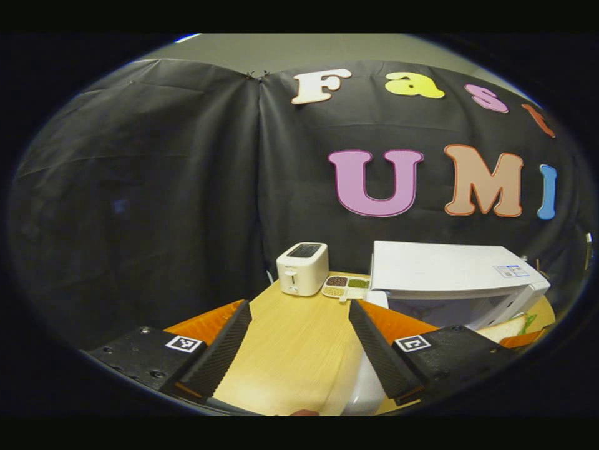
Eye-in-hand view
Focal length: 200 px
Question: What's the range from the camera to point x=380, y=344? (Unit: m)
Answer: 0.075 m

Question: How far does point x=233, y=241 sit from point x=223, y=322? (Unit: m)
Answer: 0.684 m

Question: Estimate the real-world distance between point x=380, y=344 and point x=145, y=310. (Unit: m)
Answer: 0.706 m

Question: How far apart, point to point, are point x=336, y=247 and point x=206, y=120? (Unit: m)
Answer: 0.723 m

